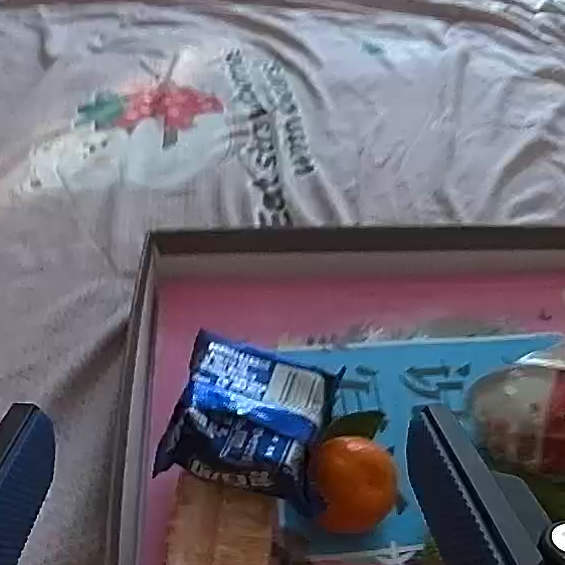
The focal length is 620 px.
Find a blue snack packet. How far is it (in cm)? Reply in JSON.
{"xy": [248, 416], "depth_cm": 21.6}
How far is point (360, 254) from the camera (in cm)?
34.8
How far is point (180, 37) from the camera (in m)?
0.609
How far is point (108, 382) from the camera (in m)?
0.292
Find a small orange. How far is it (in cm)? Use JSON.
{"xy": [355, 472], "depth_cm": 22.6}
